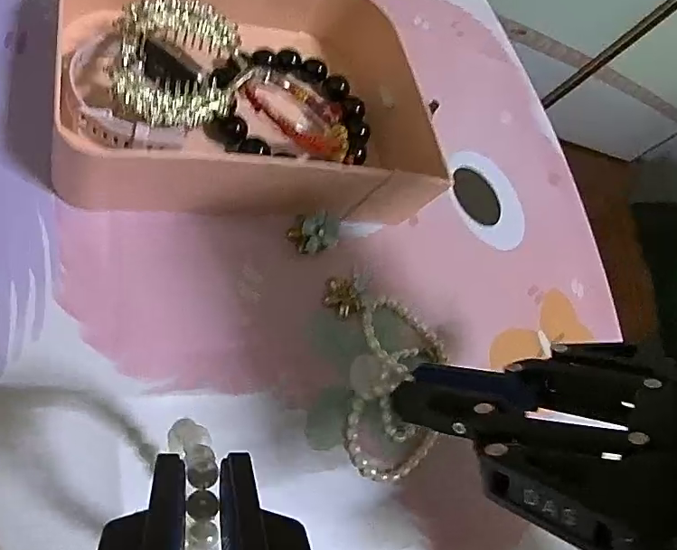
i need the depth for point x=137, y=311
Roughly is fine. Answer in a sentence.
It's about 21 centimeters away.
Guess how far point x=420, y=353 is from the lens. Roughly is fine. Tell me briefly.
Maybe 28 centimeters.
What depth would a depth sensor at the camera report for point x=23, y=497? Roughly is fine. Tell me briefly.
17 centimeters, roughly.
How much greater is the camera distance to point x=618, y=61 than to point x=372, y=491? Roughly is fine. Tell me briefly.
110 centimeters.
